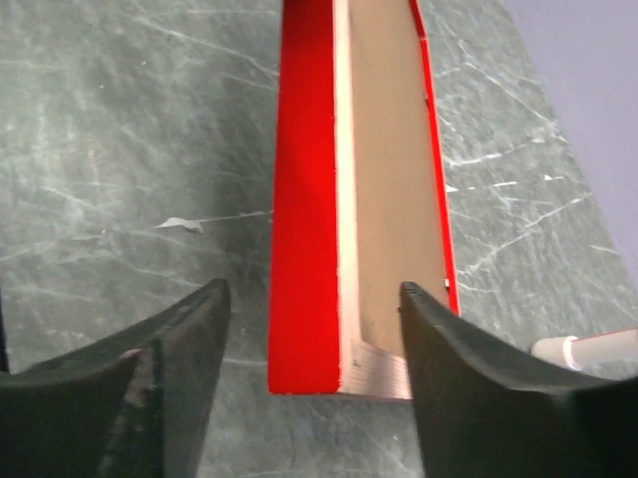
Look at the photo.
Prompt: Would you say the spot at 218,232 is behind the spot at 99,396, depth-wise, from the camera's view?
Response: yes

Prompt: Would you say the spot at 206,195 is behind the spot at 587,182, depth-wise, from the camera's view?
Response: no

Prompt: Would you say the spot at 601,165 is behind the spot at 89,279, depth-wise, from the camera's view?
Response: yes

Prompt: Estimate depth: the spot at 116,46. [mm] Reply in plain English.
Response: Estimated at 368 millimeters.

Prompt: Could you tell me how far apart the spot at 116,46 and the spot at 89,279 really are? [mm] Reply in plain English.
Response: Roughly 204 millimeters.

Prompt: Can you estimate how far the spot at 218,232 is from the spot at 601,165? [mm] Reply in plain English.
Response: Estimated: 562 millimeters.

